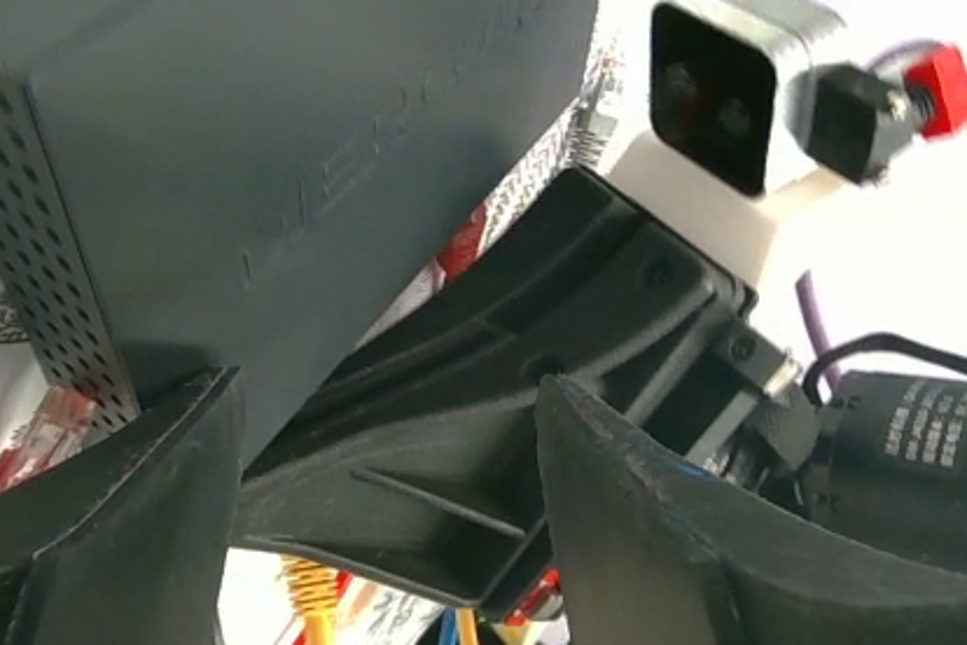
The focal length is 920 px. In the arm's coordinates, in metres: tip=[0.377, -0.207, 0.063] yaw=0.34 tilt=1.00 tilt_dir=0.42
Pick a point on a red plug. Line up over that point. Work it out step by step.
Red plug: pixel (937, 78)
Going straight down, the gripper lands at: (269, 329)
Offset right in the image ≈ 0.131 m
Offset up in the image ≈ 0.007 m
Image right, in the arm's axes = (cos(yaw), sin(yaw)) = (cos(0.34), sin(0.34)) = (0.943, 0.333)
Image up, in the arm's axes = (-sin(yaw), cos(yaw)) = (-0.333, 0.943)
Move = offset right × image right + offset up × image up = 0.131 × (0.943, 0.333) + 0.007 × (-0.333, 0.943) = (0.121, 0.050) m
Goal = tip + move = (0.377, -0.207) + (0.121, 0.050) = (0.498, -0.157) m
Length of the move = √(0.121² + 0.050²) = 0.131 m
Lined up already (within 0.02 m)? 0.131 ≥ 0.02, so no
